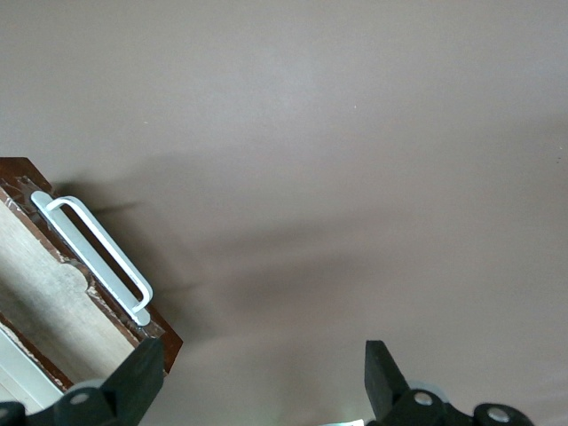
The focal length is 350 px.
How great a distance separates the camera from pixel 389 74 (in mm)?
533

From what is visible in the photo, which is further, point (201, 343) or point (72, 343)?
point (201, 343)

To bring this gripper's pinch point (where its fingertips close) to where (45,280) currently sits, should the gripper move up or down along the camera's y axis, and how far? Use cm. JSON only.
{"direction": "down", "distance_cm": 2.5}

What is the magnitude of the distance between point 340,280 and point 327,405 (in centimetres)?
26.2

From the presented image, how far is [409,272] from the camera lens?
0.607 meters

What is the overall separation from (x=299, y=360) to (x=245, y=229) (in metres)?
0.272

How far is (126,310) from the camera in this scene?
423mm

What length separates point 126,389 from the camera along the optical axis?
0.113m

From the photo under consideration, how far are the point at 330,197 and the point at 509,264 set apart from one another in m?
0.345

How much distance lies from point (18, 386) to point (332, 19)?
636 mm

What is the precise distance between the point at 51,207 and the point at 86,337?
0.171 metres

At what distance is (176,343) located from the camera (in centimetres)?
52.1

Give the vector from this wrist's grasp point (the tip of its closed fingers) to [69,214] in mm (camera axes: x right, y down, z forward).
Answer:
(-267, -57, 276)

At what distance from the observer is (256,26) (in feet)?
1.692

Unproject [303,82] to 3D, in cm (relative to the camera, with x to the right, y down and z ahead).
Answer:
(2.5, -21.2, 53.4)

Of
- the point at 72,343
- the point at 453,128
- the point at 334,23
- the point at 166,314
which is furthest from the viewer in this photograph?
the point at 166,314

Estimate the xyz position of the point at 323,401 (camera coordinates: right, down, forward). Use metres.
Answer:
(0.071, 0.356, 0.664)

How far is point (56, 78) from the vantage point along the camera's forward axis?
0.528 m

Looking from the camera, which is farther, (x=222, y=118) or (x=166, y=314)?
(x=166, y=314)

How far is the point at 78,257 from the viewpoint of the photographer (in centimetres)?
40.8

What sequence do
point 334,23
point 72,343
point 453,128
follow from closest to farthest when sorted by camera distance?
point 72,343 < point 334,23 < point 453,128

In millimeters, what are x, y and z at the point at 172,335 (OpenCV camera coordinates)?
(-174, 180, 523)

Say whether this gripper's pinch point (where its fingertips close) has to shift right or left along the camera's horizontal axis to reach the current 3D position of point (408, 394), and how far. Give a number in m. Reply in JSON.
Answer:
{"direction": "right", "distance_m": 0.050}

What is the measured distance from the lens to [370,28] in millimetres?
518

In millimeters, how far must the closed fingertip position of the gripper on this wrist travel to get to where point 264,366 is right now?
533

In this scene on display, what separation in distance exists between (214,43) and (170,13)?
7.5 cm

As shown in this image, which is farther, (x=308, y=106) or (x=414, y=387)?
(x=414, y=387)
